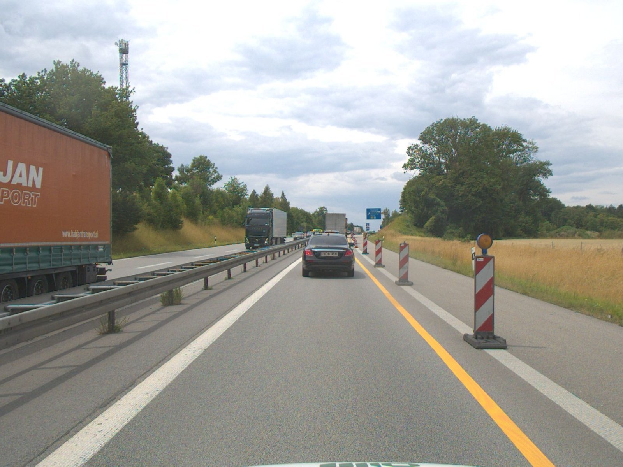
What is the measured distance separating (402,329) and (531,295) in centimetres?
680

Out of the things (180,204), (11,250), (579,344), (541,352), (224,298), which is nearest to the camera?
(541,352)

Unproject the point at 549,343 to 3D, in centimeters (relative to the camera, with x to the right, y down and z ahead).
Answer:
(336, 147, 874)

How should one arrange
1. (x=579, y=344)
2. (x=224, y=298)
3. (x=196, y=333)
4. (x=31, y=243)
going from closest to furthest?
(x=579, y=344) < (x=196, y=333) < (x=31, y=243) < (x=224, y=298)

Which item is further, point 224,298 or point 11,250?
point 224,298

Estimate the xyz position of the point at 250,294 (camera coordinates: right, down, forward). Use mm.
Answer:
(-1510, 1438, 15785)

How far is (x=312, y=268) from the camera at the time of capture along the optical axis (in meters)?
20.4

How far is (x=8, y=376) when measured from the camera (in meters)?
7.41

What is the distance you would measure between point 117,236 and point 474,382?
14212mm

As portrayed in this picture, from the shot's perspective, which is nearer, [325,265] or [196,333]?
[196,333]

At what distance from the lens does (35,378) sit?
23.9 ft

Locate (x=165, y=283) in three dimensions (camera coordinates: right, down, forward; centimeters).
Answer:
(-290, 94, 1262)

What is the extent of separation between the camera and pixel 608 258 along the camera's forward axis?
2985cm

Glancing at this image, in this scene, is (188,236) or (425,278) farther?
(188,236)

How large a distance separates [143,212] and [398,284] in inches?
1651

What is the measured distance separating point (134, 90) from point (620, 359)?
153ft

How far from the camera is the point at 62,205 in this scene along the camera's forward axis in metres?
14.8

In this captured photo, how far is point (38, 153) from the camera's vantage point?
13577 millimetres

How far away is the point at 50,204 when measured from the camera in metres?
14.2

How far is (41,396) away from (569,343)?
6.74 metres

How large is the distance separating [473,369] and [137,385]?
3.67 m

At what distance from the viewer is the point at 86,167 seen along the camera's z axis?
1622 cm

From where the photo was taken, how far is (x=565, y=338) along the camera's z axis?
29.9 feet
